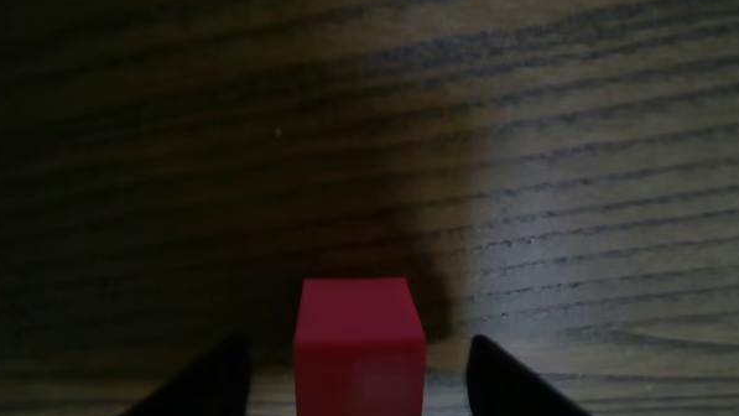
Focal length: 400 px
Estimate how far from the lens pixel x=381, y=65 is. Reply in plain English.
The camera is separated from pixel x=381, y=65 by 9.1 centimeters.
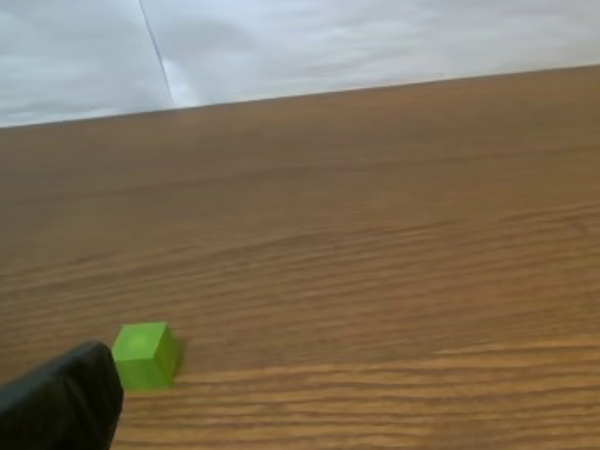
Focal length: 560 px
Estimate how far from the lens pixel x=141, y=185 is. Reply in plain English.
The camera is separated from pixel x=141, y=185 by 52.0 centimeters.
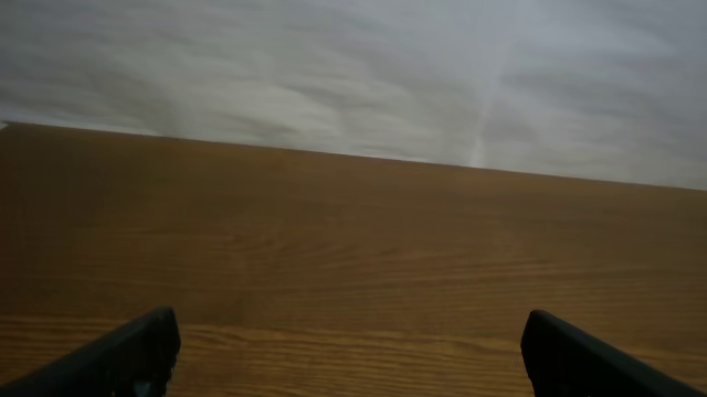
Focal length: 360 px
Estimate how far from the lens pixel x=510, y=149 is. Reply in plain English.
The camera is separated from pixel x=510, y=149 by 64.3 centimeters.
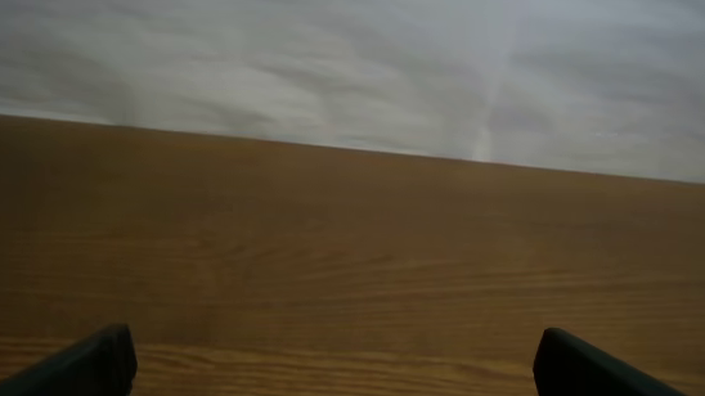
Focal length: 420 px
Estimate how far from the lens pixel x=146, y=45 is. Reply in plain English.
The camera is separated from pixel x=146, y=45 by 54.9 centimeters.
